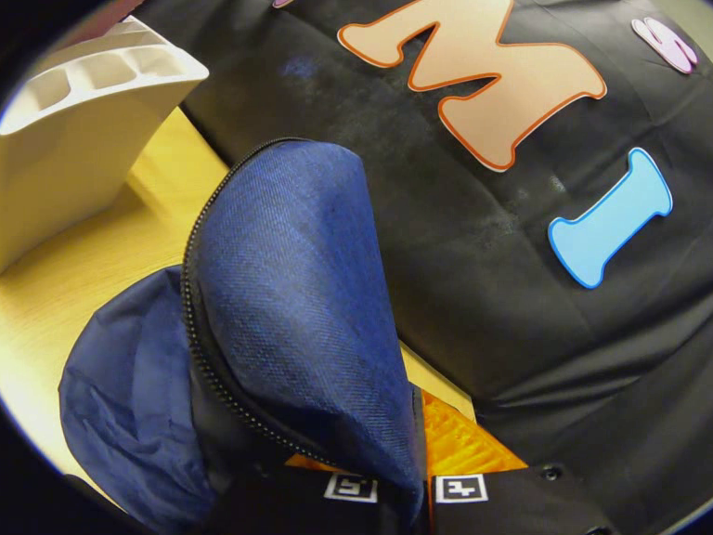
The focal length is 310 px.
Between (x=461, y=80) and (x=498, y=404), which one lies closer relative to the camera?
(x=461, y=80)

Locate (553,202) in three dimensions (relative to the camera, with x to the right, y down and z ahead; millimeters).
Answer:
(288, -113, 359)

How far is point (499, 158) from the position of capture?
0.359m

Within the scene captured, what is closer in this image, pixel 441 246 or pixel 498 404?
pixel 441 246

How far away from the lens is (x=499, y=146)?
35.3 centimetres

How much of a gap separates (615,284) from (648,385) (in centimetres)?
35.6

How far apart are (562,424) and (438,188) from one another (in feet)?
2.212

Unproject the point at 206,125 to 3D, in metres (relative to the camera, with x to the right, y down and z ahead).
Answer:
(-0.308, -0.303, 0.463)

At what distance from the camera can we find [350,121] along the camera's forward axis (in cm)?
39.1

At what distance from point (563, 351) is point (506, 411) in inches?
7.97

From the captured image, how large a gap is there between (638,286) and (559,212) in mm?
244

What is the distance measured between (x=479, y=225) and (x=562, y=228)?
0.441 ft

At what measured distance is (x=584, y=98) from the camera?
28.1 cm

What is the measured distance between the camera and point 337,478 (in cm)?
6.6

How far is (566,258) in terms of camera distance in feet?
1.234

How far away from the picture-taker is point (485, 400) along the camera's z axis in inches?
19.82

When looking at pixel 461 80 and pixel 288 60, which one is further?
pixel 288 60

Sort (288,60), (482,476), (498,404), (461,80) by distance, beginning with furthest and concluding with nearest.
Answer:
(498,404) → (288,60) → (461,80) → (482,476)

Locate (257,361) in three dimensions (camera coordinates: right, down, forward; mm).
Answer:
(-28, 28, 73)

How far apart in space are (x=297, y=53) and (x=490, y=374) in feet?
2.399

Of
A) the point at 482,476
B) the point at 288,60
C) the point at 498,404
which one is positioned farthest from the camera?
the point at 498,404

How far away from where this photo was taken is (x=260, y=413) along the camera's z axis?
7.4 cm

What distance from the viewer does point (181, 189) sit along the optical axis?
1.118 feet
